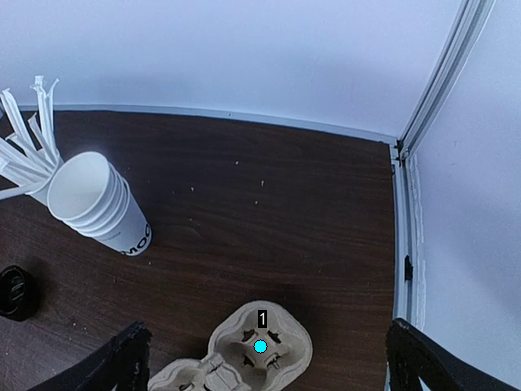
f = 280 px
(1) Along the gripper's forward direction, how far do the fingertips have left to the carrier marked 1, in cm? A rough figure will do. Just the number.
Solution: 15
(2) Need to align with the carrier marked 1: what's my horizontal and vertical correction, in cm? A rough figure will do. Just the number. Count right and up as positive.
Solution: [-1, -21]
